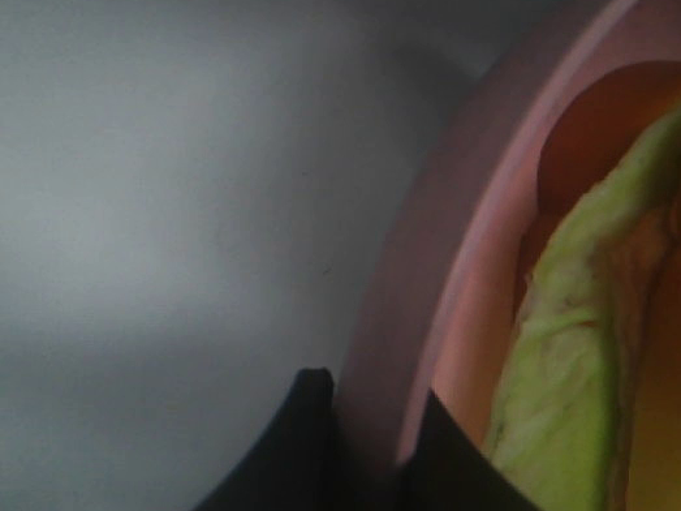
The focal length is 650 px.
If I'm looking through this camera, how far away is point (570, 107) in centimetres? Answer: 13.2
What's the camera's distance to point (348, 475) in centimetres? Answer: 9.2
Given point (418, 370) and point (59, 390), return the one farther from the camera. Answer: point (59, 390)
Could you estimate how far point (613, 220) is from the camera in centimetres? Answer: 12.2
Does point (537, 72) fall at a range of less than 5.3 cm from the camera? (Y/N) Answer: N
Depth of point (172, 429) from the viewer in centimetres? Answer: 22.0
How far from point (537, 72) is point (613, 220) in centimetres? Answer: 4.2
